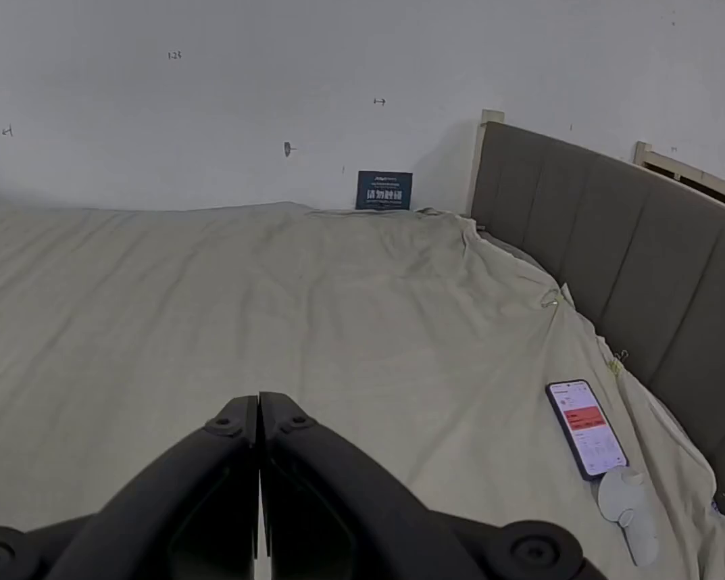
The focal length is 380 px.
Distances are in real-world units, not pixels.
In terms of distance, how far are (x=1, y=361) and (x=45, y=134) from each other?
0.910 meters

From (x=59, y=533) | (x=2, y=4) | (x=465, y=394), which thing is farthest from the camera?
(x=2, y=4)

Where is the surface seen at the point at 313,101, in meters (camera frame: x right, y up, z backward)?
(-0.125, 0.543, -1.015)

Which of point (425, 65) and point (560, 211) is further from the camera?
point (425, 65)

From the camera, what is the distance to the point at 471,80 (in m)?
1.071

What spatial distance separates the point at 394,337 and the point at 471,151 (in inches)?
32.73

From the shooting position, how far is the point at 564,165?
2.374 feet

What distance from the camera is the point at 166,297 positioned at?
62.0 centimetres

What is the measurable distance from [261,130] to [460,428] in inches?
37.13

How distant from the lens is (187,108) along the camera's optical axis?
3.088 ft

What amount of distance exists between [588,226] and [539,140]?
10.58 inches

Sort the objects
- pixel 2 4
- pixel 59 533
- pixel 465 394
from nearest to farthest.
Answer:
pixel 59 533 → pixel 465 394 → pixel 2 4

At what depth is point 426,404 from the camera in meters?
0.500

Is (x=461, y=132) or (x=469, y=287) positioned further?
(x=461, y=132)

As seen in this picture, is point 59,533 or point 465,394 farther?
point 465,394

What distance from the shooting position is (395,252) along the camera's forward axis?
2.913ft

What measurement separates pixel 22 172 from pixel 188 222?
27.35 inches

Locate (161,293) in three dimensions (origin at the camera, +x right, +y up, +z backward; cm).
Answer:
(-35.6, -1.3, -62.5)

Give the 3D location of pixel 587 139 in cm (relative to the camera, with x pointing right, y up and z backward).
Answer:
(88.0, 51.0, -124.6)

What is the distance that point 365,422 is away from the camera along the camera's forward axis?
46.4 cm

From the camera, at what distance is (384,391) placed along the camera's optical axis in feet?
1.691

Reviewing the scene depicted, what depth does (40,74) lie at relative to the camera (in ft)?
2.472

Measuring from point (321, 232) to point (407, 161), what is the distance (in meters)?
0.407
